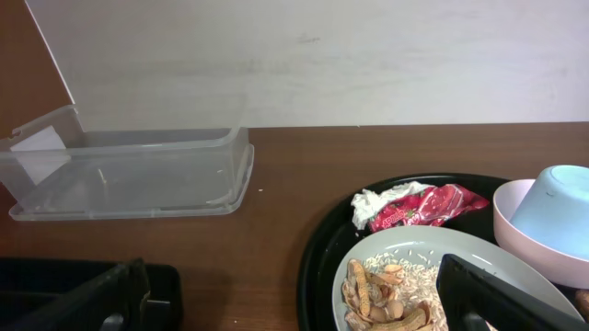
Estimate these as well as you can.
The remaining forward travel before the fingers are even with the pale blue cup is 148 mm.
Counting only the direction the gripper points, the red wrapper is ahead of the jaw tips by 213 mm.
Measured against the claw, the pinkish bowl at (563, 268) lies right.
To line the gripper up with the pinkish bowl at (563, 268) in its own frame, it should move 226 mm to the right and 114 mm down.
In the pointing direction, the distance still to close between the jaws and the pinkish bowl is 116 mm.
